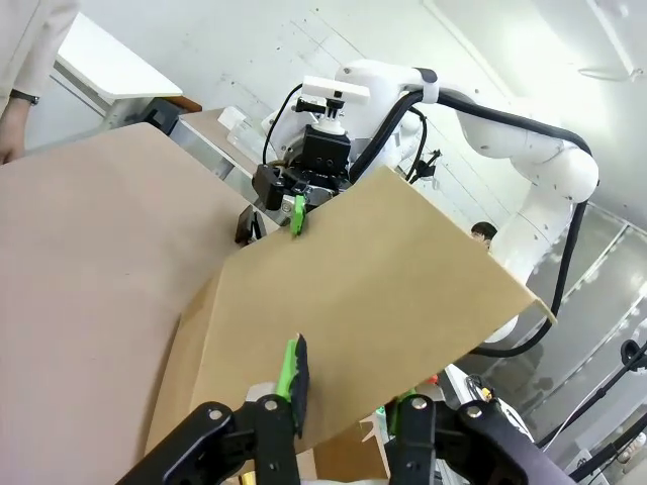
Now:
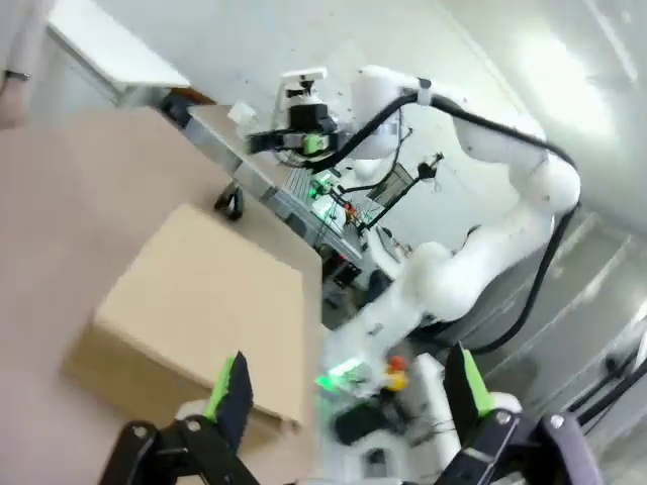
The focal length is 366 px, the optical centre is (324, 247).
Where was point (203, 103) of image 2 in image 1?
[191, 109]
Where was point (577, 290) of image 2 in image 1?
[577, 277]
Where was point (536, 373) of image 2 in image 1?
[541, 362]
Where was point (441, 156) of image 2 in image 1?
[438, 153]
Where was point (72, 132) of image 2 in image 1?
[67, 165]
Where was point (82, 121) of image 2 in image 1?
[77, 149]
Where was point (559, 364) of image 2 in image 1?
[564, 352]
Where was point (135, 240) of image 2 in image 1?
[166, 300]
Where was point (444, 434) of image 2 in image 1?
hidden
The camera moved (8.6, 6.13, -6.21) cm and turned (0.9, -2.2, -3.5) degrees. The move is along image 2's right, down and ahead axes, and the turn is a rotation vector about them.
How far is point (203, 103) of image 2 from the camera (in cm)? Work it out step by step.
Match in image 1: (191, 109)
Lens distortion: too large to triangulate
Depth by eye: about 258.8 cm
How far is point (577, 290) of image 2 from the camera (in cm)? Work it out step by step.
Match in image 1: (577, 277)
Lens distortion: too large to triangulate
Depth by eye: about 256.8 cm
